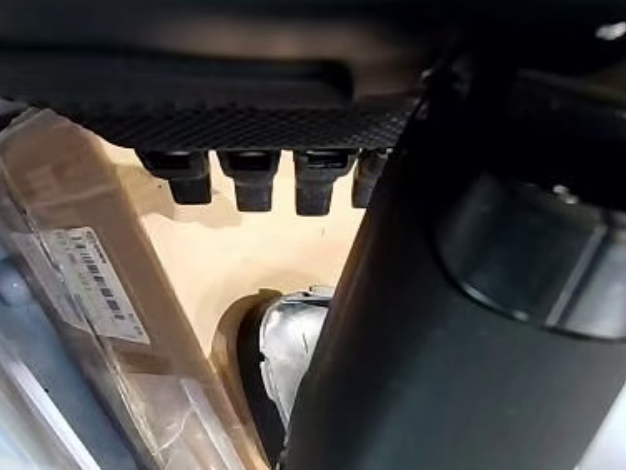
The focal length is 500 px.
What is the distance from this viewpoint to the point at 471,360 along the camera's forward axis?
5.5 cm

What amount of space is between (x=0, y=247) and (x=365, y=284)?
1.167 ft

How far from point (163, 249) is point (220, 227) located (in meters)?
0.030

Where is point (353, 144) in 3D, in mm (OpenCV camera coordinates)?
(7, -15, 86)

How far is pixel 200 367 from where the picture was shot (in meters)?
0.248

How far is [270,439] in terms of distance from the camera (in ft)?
0.871

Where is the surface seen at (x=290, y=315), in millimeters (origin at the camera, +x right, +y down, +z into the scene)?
(-11, 41, 254)

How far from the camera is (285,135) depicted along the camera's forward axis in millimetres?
82

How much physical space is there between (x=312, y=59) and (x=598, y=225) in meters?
0.034

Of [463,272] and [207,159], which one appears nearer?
[463,272]

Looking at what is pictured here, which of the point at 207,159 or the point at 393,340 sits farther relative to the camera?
the point at 207,159

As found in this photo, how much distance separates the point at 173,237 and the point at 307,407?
0.563ft

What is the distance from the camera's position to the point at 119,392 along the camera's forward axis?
324mm

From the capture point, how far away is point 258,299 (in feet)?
0.849

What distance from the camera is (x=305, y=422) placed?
71 millimetres

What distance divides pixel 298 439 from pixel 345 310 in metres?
0.022

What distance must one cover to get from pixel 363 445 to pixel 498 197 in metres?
0.035

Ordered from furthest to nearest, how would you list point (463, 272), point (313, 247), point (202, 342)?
point (313, 247), point (202, 342), point (463, 272)

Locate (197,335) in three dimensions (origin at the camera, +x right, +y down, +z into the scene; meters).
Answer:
(-0.055, 0.049, 0.240)

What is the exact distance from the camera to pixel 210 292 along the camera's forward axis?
24.2 cm

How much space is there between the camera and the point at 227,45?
2.13 inches

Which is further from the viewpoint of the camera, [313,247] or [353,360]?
[313,247]

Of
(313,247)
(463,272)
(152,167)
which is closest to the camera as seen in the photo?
(463,272)
